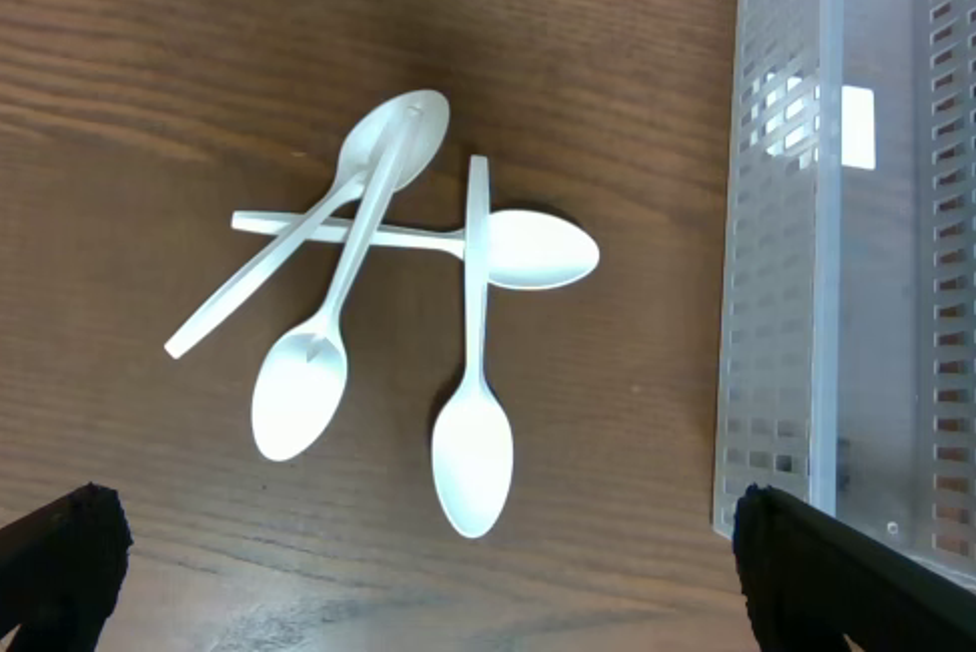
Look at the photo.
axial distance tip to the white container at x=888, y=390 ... 19.4 centimetres
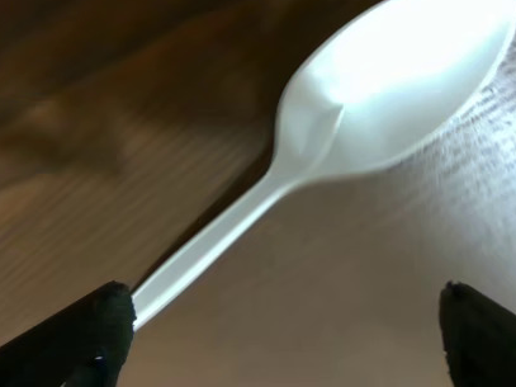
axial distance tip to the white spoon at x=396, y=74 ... 3.2 centimetres
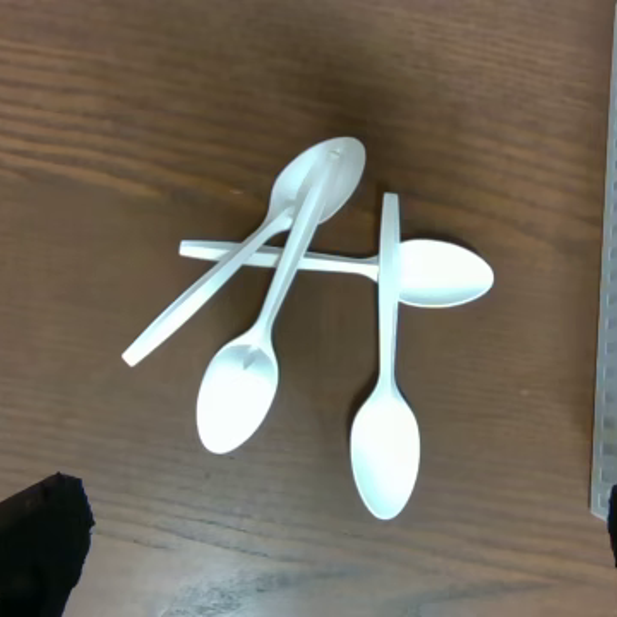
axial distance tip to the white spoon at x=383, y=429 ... 15.8 centimetres
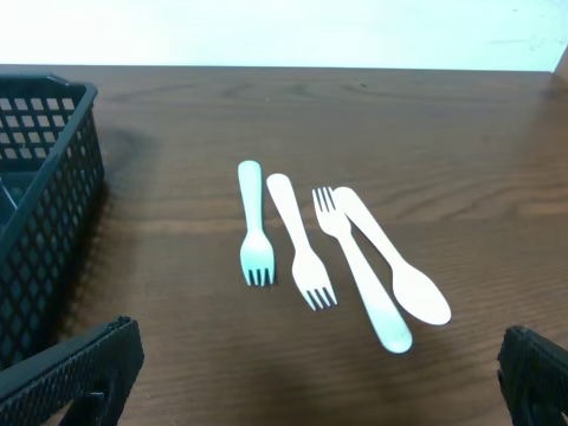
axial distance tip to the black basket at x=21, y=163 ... 25.8 centimetres
